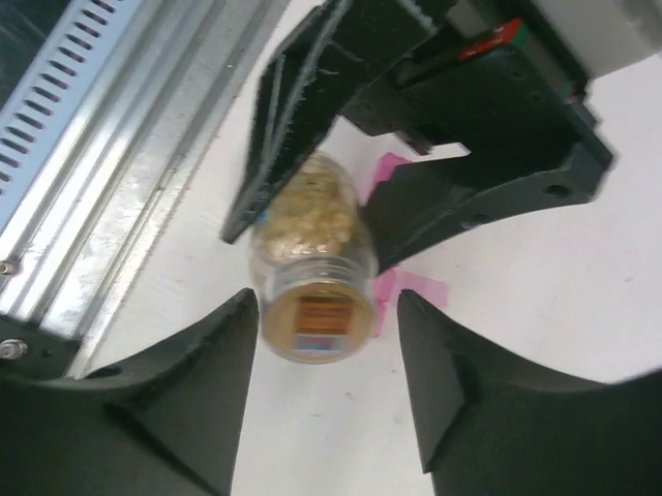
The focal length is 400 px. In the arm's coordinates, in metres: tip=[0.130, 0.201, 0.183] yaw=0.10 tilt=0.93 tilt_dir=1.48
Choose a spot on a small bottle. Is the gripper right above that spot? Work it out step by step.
Small bottle: at (313, 262)
Going straight down, the gripper lands at: (328, 298)
Offset right in the image ≈ -0.010 m
Offset up in the image ≈ 0.013 m
Image right, in the arm's axes = (cos(yaw), sin(yaw)) = (cos(0.10), sin(0.10)) = (0.995, 0.100)
Image up, in the arm's axes = (-sin(yaw), cos(yaw)) = (-0.100, 0.995)
Move = offset right * image right + offset up * image up = -0.010 * (0.995, 0.100) + 0.013 * (-0.100, 0.995) = (-0.011, 0.012) m
Goal = tip + move = (0.130, 0.201) + (-0.011, 0.012) = (0.119, 0.213) m
Distance to move = sqrt((-0.011)^2 + 0.012^2) = 0.016 m
Lined up (within 0.02 m)? 0.016 < 0.02, so yes
